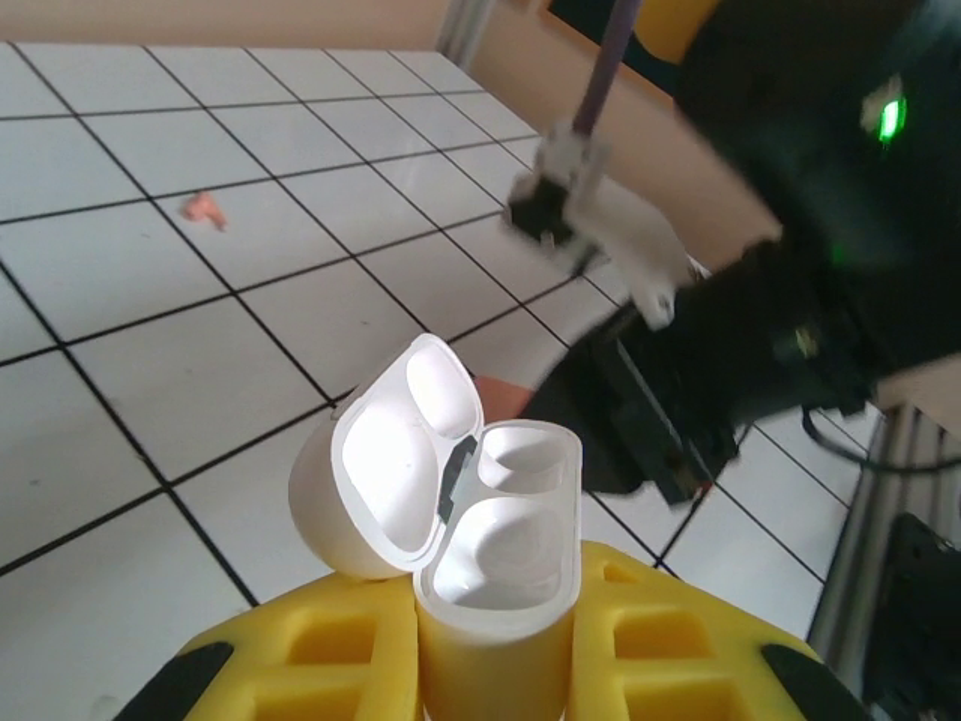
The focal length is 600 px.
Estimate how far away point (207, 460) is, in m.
0.297
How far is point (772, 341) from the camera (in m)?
0.184
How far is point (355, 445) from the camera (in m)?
0.077
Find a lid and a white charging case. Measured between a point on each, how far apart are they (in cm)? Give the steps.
Lid: pixel (368, 499), depth ≈ 7.6 cm
White charging case: pixel (485, 532), depth ≈ 8.5 cm
Difference across the image ≈ 1.6 cm
Depth difference = 8.5 − 7.6 = 0.9 cm
Straight-line distance = √(difference across the image² + depth difference²) = √(1.6² + 0.9²) = 1.8 cm
